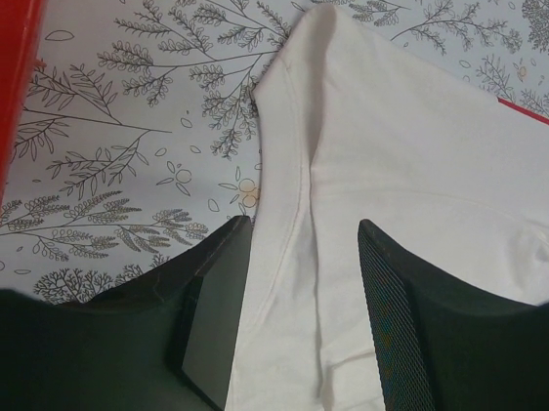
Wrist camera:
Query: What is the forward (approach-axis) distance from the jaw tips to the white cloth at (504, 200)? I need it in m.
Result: Around 0.112 metres
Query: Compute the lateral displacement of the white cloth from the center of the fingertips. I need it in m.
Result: 0.169 metres right
